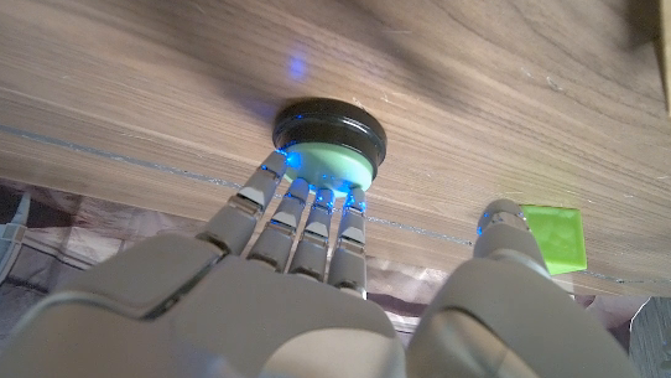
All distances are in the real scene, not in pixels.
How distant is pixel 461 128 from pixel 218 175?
0.592 feet

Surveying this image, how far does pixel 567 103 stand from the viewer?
0.12 m

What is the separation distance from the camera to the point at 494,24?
0.10 m

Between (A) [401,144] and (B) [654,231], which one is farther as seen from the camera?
(B) [654,231]

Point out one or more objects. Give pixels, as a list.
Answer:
- button [332, 144]

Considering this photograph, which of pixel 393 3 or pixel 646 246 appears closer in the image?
pixel 393 3

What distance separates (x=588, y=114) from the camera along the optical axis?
12.5 centimetres

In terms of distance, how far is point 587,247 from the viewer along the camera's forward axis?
258mm

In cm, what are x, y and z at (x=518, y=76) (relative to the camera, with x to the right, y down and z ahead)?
(7.2, -4.1, 11.3)

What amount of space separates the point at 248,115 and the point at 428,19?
0.10 metres

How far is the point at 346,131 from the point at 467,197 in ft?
0.40

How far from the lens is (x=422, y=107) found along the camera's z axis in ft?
0.44

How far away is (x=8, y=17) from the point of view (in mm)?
119

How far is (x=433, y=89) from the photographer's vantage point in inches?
4.86

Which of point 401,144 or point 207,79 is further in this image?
point 401,144

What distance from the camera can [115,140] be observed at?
197mm

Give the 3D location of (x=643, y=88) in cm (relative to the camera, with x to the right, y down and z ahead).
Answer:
(11.8, -3.5, 11.1)

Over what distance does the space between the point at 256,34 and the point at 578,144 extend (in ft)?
0.52
